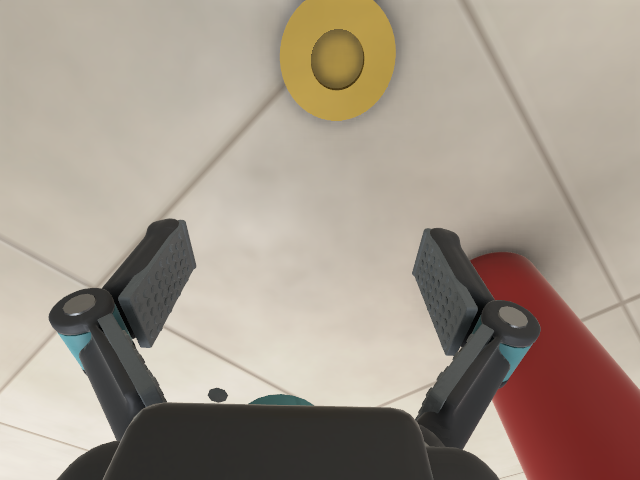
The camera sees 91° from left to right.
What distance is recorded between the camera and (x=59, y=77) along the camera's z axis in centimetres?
18.3

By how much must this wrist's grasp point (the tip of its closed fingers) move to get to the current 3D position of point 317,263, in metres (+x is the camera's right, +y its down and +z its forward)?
(0.004, 0.017, 0.129)

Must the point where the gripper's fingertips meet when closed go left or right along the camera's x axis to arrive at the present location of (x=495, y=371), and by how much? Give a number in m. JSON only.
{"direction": "right", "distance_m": 0.053}

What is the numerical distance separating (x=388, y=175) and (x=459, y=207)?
61 millimetres

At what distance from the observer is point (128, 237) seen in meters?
0.249

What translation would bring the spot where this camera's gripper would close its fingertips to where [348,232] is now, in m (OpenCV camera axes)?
(0.028, -0.009, 0.111)

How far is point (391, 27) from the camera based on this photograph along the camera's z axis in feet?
0.513

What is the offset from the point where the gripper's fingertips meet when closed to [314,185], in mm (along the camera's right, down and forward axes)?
(2, -41, 87)

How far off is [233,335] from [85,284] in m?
0.138

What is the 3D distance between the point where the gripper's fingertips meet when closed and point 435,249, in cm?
5.3

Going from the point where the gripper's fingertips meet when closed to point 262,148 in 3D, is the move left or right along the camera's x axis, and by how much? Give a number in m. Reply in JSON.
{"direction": "left", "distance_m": 0.032}

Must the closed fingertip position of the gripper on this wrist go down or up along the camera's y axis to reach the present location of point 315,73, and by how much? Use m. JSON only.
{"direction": "up", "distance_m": 0.094}

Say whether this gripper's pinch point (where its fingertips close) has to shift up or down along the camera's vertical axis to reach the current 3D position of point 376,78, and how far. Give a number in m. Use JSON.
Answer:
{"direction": "up", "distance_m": 0.089}

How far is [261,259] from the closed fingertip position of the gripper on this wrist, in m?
0.134

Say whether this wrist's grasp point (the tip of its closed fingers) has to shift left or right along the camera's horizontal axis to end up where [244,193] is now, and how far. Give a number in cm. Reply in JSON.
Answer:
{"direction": "left", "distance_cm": 4.8}

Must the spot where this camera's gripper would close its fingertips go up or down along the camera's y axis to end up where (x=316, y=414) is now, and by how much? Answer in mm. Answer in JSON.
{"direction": "down", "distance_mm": 16}

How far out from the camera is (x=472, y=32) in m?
0.171

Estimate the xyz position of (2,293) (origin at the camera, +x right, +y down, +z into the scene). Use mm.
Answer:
(-286, 48, 285)

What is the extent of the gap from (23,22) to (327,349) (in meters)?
0.329

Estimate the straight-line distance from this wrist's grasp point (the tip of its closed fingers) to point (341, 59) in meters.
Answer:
0.106
